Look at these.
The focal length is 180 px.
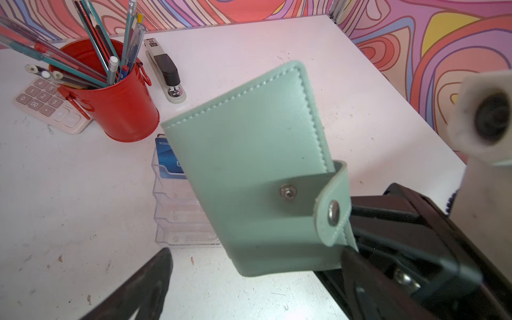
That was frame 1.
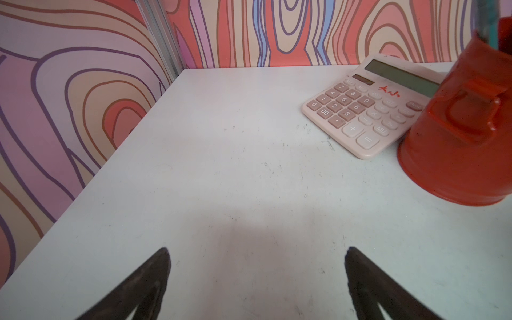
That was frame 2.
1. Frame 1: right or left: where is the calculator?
left
